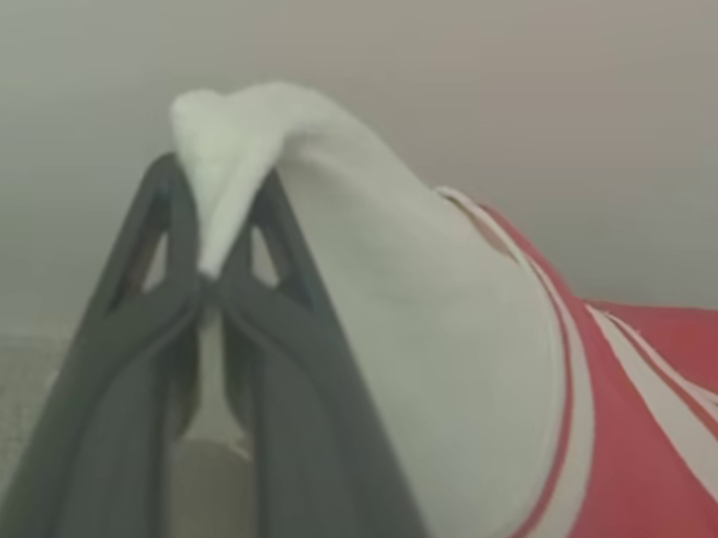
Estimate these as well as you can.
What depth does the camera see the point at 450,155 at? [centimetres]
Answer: approximately 42 centimetres
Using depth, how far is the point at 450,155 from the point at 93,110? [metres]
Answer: approximately 0.17 metres
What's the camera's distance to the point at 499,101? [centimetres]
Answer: approximately 40 centimetres
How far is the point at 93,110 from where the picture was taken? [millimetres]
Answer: approximately 369 millimetres
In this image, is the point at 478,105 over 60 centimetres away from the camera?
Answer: no
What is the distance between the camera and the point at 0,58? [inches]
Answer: approximately 13 inches
